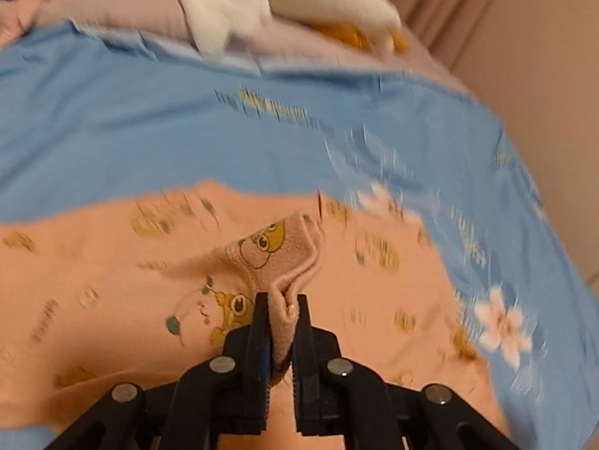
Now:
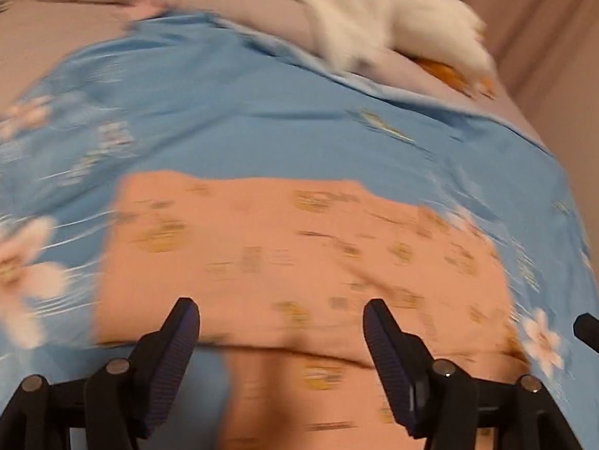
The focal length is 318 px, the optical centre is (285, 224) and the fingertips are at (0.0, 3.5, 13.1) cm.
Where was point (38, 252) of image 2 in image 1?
out of view
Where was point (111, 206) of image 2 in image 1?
out of view
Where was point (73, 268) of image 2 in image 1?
out of view
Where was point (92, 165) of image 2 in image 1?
out of view
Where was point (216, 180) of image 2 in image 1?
[39, 222]
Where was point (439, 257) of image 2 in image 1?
[343, 257]
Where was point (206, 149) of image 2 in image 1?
[34, 185]
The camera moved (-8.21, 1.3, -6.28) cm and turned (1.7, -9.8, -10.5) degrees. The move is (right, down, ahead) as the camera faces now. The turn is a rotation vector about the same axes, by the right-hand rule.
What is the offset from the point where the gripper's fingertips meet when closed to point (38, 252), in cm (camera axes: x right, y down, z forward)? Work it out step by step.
In image 1: out of view, so can't triangulate
Depth by eye ~ 17.8 cm
Right of the camera ~ -17.8 cm
Down from the camera ~ 2.0 cm
Offset = (right, down, depth) - fingertips = (-17.8, 2.0, 17.8) - (0.0, 3.5, 13.1) = (-17.8, -1.5, 4.7) cm
Would the fingertips close on that exact spot? no
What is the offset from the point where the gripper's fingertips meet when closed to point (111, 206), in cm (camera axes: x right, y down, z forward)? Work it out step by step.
In image 1: out of view, so can't triangulate
Depth by eye ~ 22.4 cm
Right of the camera ~ -13.7 cm
Down from the camera ~ -1.4 cm
Offset = (right, down, depth) - fingertips = (-13.7, -1.4, 22.4) - (0.0, 3.5, 13.1) = (-13.7, -4.9, 9.3) cm
Would the fingertips close on that exact spot? no
